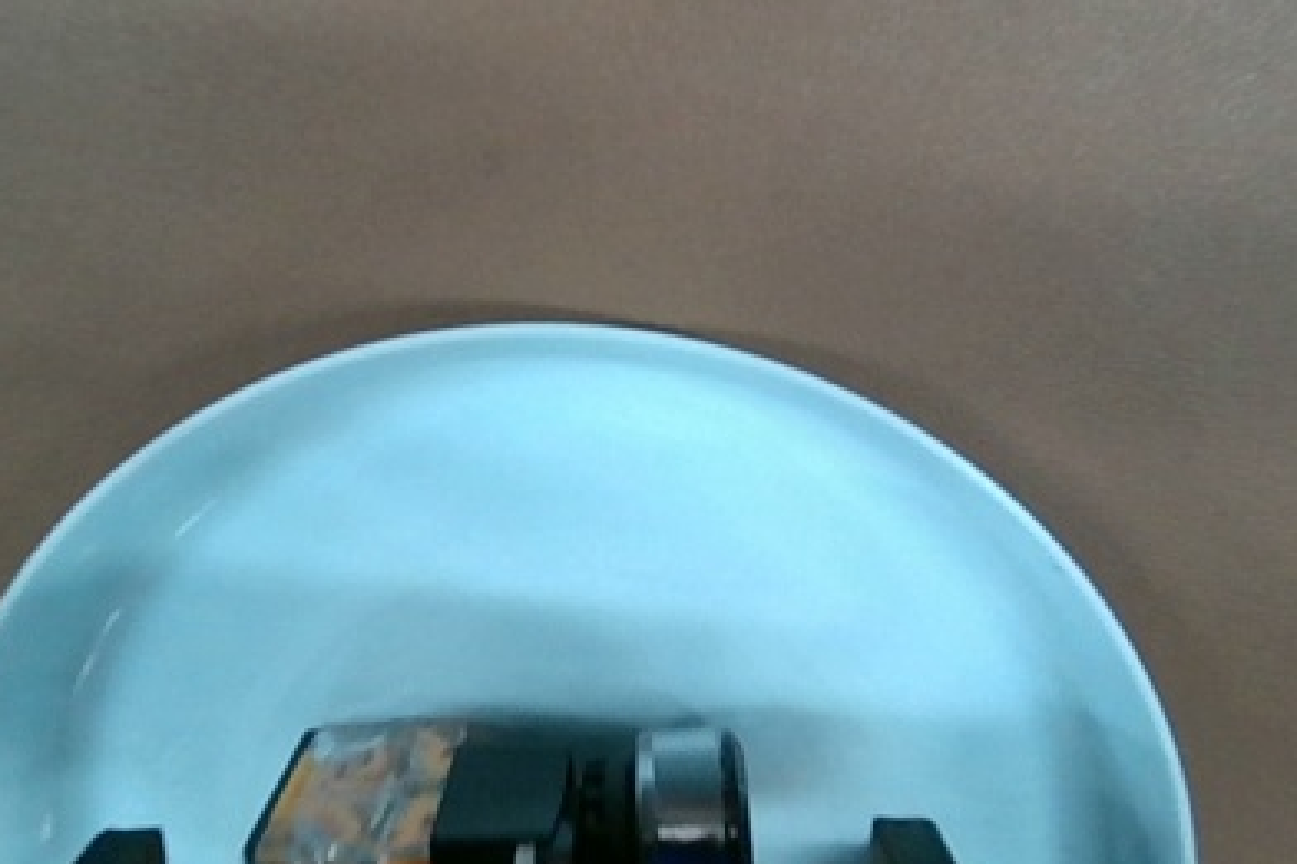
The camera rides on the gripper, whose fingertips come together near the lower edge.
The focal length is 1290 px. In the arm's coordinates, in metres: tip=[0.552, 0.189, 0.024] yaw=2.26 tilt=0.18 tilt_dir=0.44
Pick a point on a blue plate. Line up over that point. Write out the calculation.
Blue plate: at (577, 521)
Spot straight below the gripper: (526, 848)
Error right in the image ~ 0.005 m
Error up in the image ~ 0.033 m
Image right, in the arm's axes = (cos(yaw), sin(yaw)) = (cos(2.26), sin(2.26)) = (-0.636, 0.772)
Image up, in the arm's axes = (-sin(yaw), cos(yaw)) = (-0.772, -0.636)
Move = error right * image right + error up * image up = 0.005 * (-0.636, 0.772) + 0.033 * (-0.772, -0.636) = (-0.029, -0.017) m
Target = tip + move = (0.552, 0.189) + (-0.029, -0.017) = (0.523, 0.172) m
Distance to move = sqrt((-0.029)**2 + (-0.017)**2) = 0.034 m
Lined up before the move (within 0.02 m)? 0.034 >= 0.02, so no
